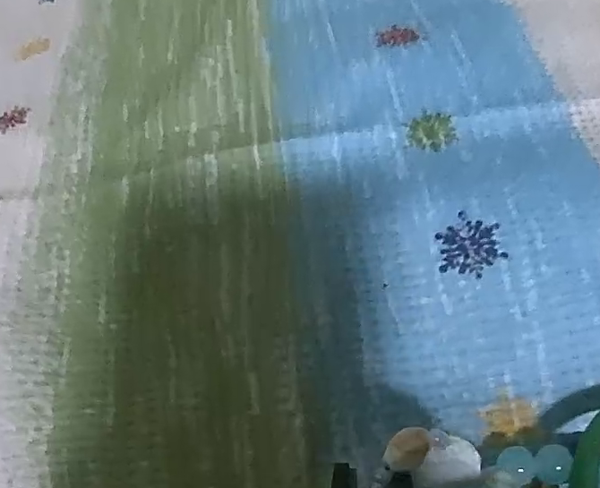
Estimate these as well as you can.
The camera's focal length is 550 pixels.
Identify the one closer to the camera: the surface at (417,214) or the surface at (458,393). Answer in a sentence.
Between the surface at (417,214) and the surface at (458,393), the one closer to the camera is the surface at (458,393).
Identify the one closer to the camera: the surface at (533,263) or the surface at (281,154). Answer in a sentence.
Between the surface at (533,263) and the surface at (281,154), the one closer to the camera is the surface at (533,263).
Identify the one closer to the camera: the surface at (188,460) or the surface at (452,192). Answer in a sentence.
Between the surface at (188,460) and the surface at (452,192), the one closer to the camera is the surface at (188,460).
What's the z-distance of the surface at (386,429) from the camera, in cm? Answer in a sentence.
Measured from the camera, the surface at (386,429) is 14.9 cm away.
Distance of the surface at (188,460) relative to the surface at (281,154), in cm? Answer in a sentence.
The straight-line distance between the surface at (281,154) and the surface at (188,460) is 11.4 cm.
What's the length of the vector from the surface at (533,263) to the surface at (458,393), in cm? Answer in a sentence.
From the surface at (533,263) to the surface at (458,393) it is 5.1 cm.
